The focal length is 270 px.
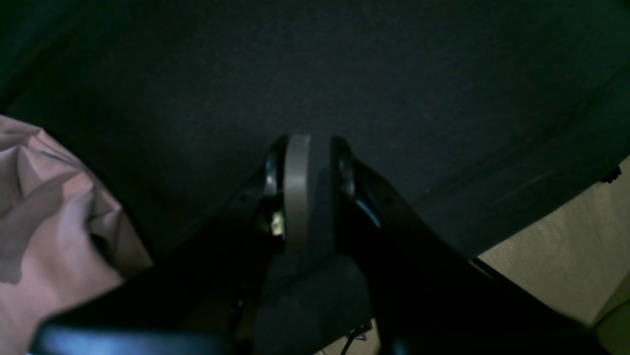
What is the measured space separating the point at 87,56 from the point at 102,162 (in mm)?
72

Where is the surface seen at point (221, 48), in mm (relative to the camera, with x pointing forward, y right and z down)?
(182, -64, -87)

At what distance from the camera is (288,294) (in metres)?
0.198

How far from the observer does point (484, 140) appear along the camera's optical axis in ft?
0.620

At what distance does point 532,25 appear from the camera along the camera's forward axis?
0.183m

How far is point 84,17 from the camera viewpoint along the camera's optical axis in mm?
179

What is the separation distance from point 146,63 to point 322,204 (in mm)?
153

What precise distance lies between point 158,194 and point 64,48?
0.381 ft

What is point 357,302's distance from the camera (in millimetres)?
199

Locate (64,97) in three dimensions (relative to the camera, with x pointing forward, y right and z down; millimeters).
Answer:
(183, -173, -55)

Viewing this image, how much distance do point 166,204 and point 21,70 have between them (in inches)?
5.28

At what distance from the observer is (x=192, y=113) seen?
0.185 m

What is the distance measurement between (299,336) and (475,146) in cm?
18.8

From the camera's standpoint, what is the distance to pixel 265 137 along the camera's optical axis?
187mm

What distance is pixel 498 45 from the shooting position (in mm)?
184

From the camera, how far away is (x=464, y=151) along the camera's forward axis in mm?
189

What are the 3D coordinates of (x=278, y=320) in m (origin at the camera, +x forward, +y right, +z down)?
(0.200, -0.028, 0.106)

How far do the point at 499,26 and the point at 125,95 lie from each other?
260 mm
